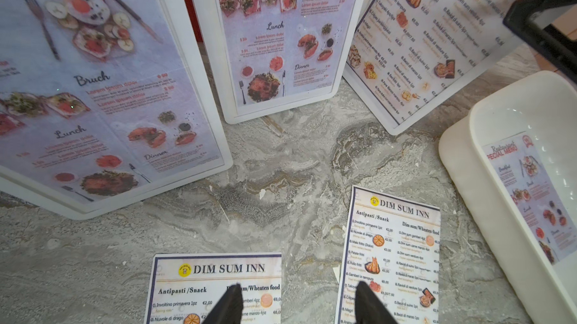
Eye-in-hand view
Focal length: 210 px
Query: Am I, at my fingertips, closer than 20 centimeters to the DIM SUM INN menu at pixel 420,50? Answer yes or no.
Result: no
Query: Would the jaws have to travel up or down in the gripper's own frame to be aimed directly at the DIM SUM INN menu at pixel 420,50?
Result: up
